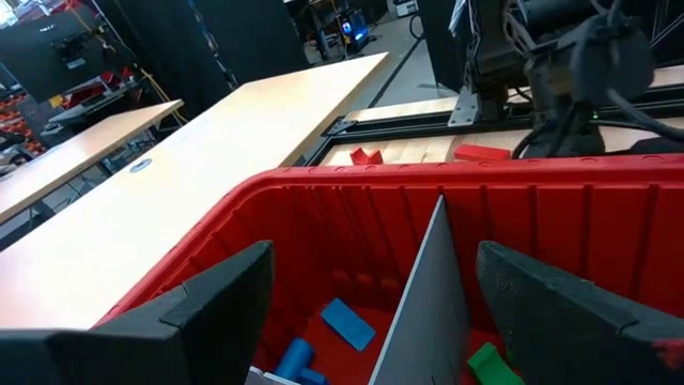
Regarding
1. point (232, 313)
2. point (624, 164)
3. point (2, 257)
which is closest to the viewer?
point (232, 313)

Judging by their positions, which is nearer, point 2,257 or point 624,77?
point 624,77

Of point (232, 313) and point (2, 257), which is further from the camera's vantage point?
point (2, 257)

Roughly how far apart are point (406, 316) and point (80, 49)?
2.930 meters

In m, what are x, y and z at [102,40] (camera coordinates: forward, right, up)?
(2.321, -1.649, 1.054)

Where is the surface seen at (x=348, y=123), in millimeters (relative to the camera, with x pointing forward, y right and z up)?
(878, 10, 183)

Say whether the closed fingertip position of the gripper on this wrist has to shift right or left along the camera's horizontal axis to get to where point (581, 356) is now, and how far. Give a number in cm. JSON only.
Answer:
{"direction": "right", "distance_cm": 3.5}

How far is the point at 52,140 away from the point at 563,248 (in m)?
3.220

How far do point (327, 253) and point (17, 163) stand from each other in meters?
2.594

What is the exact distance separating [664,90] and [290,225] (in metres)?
0.633

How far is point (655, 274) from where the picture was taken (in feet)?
0.764

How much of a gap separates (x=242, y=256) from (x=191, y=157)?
100.3 centimetres

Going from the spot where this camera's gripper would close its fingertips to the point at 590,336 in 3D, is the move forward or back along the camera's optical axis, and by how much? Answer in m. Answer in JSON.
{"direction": "back", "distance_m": 0.046}

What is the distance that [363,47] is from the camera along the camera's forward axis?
4.727m

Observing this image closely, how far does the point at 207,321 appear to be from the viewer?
0.066m

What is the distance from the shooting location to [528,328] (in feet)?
0.267

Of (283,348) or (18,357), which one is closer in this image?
(18,357)

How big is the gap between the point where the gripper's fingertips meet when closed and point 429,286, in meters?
0.150

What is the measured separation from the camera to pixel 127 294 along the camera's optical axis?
0.924 ft

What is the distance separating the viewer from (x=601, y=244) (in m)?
0.237

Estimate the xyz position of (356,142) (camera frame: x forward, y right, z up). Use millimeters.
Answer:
(807, 26, 123)

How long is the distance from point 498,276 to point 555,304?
21mm

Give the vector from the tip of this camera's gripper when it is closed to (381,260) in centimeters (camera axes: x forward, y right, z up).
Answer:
(24.9, 2.7, -4.8)

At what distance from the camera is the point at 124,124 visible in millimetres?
1785

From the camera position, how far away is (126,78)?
246.6 centimetres

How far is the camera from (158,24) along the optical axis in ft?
10.426

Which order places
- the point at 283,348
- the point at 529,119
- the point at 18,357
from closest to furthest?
the point at 18,357 → the point at 283,348 → the point at 529,119
